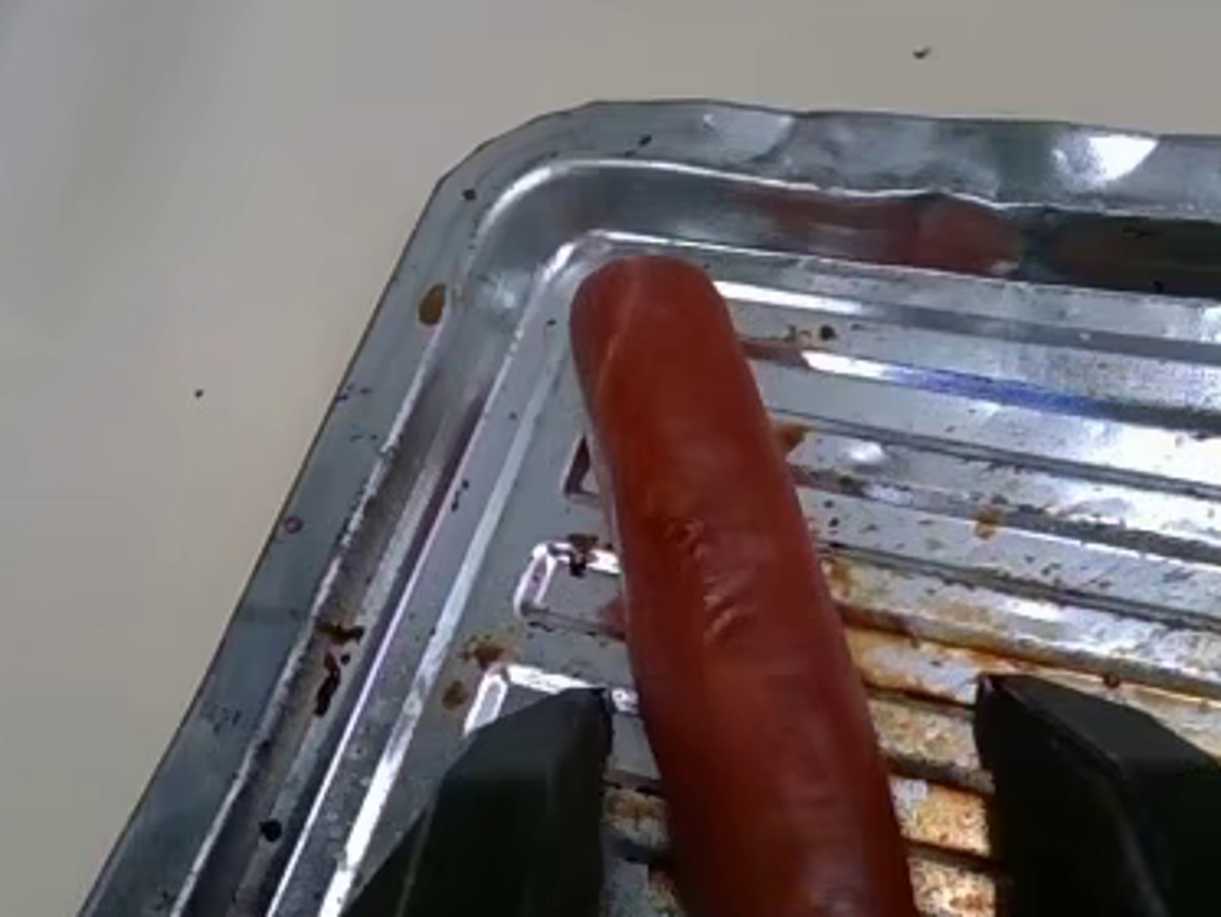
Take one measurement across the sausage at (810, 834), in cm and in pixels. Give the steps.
Physical size ≈ 1.6 cm
Endpoints: (675, 861), (893, 818)
Size in pixels = sqrt((893 - 675)^2 + (861 - 818)^2) = 222 px
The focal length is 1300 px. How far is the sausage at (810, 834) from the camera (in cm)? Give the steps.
Distance = focal length * physical size / size in pixels = 1300 * 1.6 / 222 = 9.4 cm
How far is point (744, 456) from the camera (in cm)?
10.5
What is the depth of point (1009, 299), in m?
0.131
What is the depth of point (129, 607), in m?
0.129
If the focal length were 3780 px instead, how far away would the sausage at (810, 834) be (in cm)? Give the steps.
Distance = focal length * physical size / size in pixels = 3780 * 1.6 / 222 = 27.2 cm
